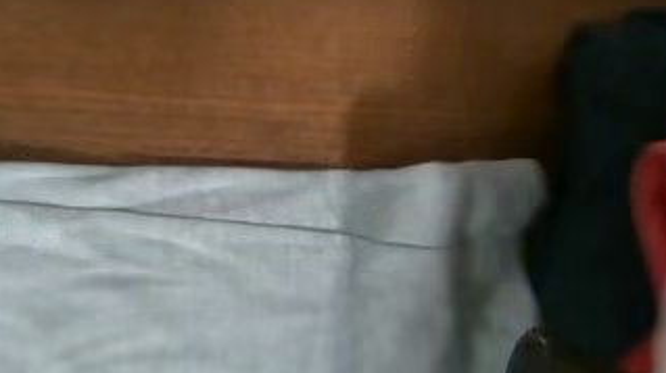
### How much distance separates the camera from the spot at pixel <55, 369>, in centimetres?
18.5 cm

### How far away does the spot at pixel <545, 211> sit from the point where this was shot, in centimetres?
19.9 cm

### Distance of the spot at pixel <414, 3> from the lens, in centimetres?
20.5 cm

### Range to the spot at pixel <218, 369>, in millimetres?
192 mm

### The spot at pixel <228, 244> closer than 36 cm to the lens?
yes

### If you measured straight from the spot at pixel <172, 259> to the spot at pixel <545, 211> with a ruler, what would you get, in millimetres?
104 mm

